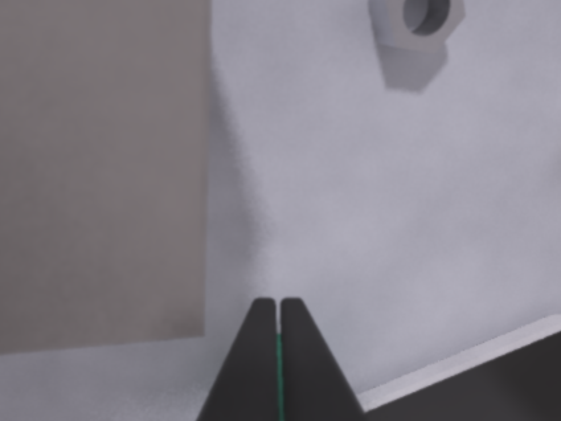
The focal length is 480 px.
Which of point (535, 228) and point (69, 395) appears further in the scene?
point (535, 228)

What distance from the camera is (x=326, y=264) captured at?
0.15m

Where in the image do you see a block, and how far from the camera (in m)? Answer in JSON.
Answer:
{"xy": [69, 152], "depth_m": 0.060}

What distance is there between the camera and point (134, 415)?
15.7cm

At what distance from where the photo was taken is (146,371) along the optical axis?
151mm

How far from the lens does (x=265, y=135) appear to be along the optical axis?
0.13 meters

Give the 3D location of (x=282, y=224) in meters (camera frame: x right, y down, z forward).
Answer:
(0.001, 0.004, 0.142)

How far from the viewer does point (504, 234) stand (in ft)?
0.54

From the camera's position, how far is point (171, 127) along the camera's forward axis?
0.06 m

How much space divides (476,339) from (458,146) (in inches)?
3.19

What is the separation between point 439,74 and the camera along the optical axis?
0.14 meters

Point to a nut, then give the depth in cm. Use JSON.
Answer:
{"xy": [438, 7], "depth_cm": 12.2}

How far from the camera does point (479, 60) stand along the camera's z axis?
0.447 feet

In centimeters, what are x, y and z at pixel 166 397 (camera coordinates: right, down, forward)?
(-3.8, 6.2, 15.7)

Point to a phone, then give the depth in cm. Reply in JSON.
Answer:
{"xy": [482, 400], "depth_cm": 18.7}

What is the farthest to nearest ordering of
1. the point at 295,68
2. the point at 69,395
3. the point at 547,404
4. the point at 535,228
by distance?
the point at 547,404, the point at 535,228, the point at 69,395, the point at 295,68

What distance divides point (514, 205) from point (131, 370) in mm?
135

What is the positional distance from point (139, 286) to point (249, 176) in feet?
0.22

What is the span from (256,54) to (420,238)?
3.14 inches

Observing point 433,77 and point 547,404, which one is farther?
point 547,404
